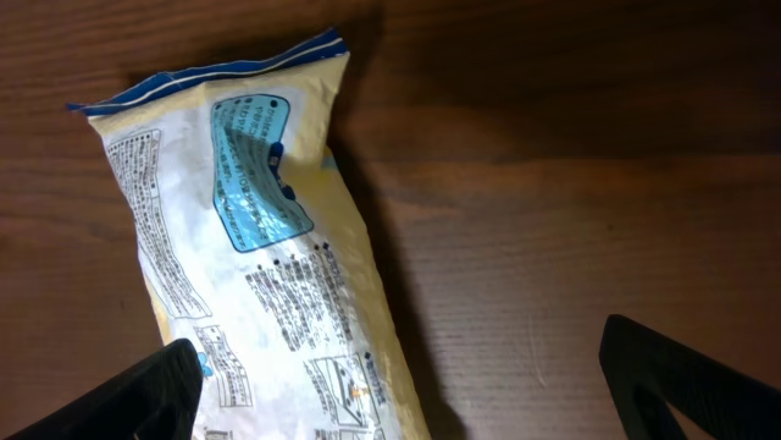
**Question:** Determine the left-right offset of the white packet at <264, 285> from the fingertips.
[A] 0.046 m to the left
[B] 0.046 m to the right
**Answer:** [A]

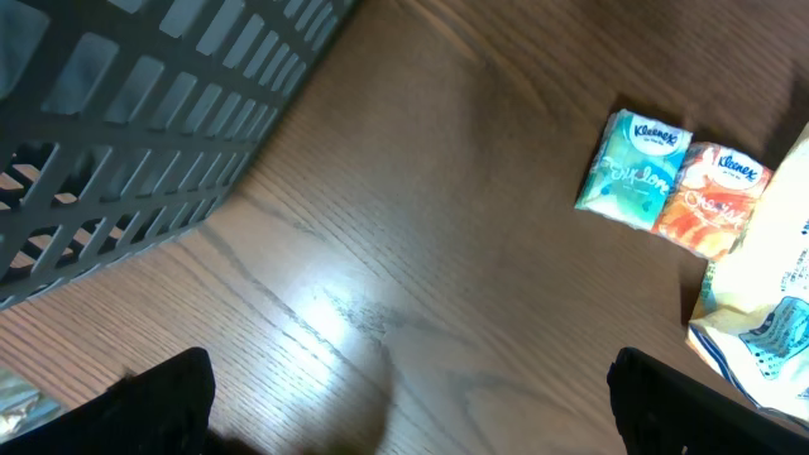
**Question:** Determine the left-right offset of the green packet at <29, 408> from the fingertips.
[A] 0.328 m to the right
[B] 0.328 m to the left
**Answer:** [B]

